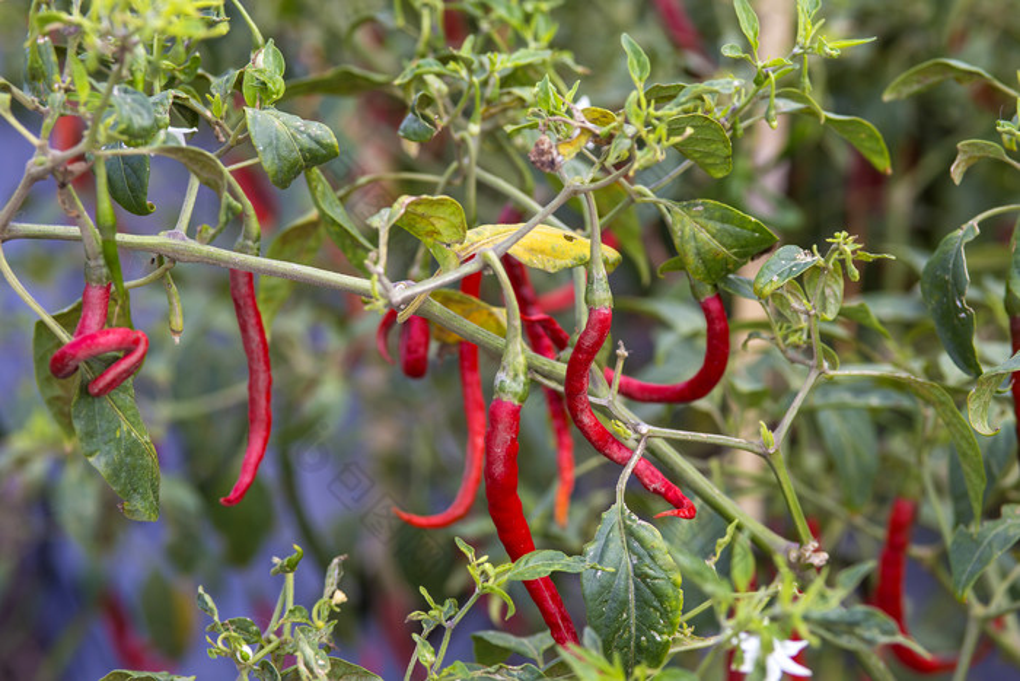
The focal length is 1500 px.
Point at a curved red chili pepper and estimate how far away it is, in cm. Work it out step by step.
Location: (550, 392)
Edges: (512, 255), (564, 524)
Apparent size = sqrt((564 - 512)^2 + (524 - 255)^2) = 274 px
True size: about 11.6 cm
Distance = focal length * true size / apparent size = 1500 * 11.6 / 274 = 63.5 cm
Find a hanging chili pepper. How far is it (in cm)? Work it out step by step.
Location: (509, 467)
Edges: (485, 254), (561, 645)
Apparent size = sqrt((561 - 485)^2 + (645 - 254)^2) = 398 px
True size: about 14.4 cm
Distance = focal length * true size / apparent size = 1500 * 14.4 / 398 = 54.3 cm
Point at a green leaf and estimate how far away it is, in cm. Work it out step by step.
Location: (631, 589)
Edges: (617, 505), (644, 664)
Apparent size = sqrt((644 - 617)^2 + (664 - 505)^2) = 161 px
True size: about 5.7 cm
Distance = focal length * true size / apparent size = 1500 * 5.7 / 161 = 53.1 cm
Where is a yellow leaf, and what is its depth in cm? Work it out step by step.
Location: (536, 247)
Edges: (455, 245), (620, 257)
Apparent size = sqrt((620 - 455)^2 + (257 - 245)^2) = 165 px
True size: about 6.2 cm
Distance = focal length * true size / apparent size = 1500 * 6.2 / 165 = 56.4 cm
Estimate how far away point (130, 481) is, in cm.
55.9
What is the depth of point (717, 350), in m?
0.595
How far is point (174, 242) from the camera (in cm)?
54.7
